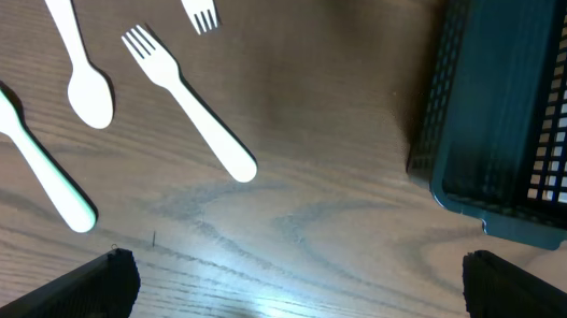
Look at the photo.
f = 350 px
### Lateral shift needed to align the end effector with the black basket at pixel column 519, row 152 in cm? Count right as positive.
+20.2

### What side-to-side motion aligns the claw with the spoon in cm? Count right as positive.
-17.6

### Tell me whether the jaws would still fall short of the black basket once pushed 50 centimeters along their axis. (yes/no)
No

